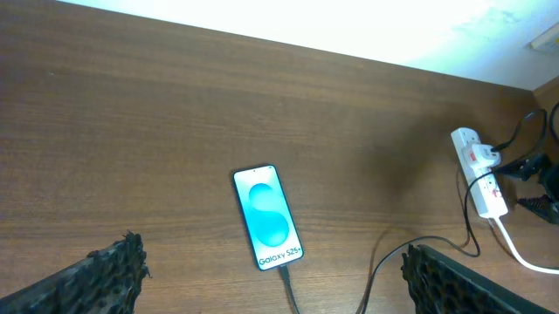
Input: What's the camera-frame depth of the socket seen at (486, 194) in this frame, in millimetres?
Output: That's 592 millimetres.
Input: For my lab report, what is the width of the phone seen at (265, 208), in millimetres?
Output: It measures about 74 millimetres.
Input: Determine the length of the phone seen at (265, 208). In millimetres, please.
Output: I'd guess 158 millimetres.
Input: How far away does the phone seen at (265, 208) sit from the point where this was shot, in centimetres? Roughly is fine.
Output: 45 centimetres.
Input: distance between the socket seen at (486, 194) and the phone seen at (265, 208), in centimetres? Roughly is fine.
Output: Estimated: 48 centimetres.
